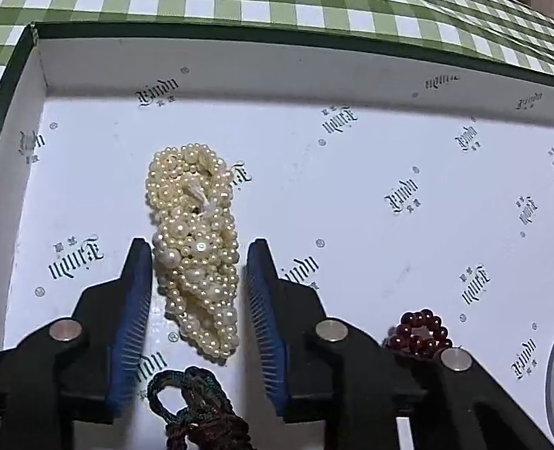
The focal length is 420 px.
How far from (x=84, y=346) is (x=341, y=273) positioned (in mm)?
92

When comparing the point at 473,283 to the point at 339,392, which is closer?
the point at 339,392

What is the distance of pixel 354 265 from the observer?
0.147 m

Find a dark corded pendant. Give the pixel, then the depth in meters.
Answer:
(211, 443), 0.102 meters

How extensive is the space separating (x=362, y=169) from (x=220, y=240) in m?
0.072

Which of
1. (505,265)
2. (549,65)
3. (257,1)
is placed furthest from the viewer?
(549,65)

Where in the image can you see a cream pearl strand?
[194,241]

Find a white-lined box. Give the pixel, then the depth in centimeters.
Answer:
(39, 79), 13.1 centimeters

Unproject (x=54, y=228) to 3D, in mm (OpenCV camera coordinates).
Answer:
(-73, 3, 124)

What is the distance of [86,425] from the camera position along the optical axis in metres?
0.103

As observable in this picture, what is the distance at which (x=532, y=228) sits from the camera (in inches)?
7.05

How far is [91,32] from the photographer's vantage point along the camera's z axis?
12.6cm

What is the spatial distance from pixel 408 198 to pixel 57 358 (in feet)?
0.460

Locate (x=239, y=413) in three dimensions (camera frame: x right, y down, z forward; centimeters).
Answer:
(-0.9, 5.7, 11.7)

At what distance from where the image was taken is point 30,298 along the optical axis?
0.112 metres

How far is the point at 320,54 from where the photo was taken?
0.503ft

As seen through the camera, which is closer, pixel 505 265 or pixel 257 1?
pixel 505 265

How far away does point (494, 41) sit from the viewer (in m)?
0.229

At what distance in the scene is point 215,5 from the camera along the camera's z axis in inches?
7.37

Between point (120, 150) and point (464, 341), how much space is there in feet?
0.489
